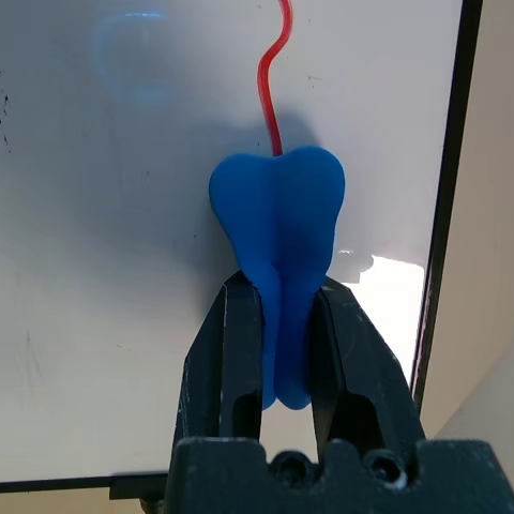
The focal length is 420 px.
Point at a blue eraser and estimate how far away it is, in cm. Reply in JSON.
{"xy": [276, 206], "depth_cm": 10.5}
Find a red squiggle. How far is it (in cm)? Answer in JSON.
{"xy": [261, 80], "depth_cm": 12.7}
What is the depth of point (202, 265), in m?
0.149
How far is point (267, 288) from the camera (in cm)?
10.7
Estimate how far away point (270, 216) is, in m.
0.105
